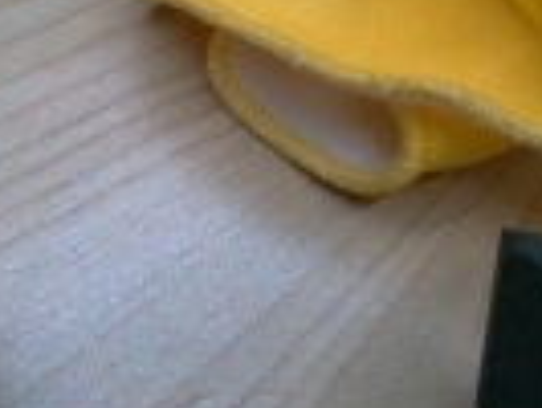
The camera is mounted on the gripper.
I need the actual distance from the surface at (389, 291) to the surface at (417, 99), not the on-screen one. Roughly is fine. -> around 25 millimetres
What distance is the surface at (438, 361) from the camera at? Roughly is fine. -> around 114 millimetres
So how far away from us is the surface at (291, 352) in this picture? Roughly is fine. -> around 111 millimetres
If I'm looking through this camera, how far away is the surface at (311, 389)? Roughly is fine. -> around 109 millimetres
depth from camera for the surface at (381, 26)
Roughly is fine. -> around 117 millimetres
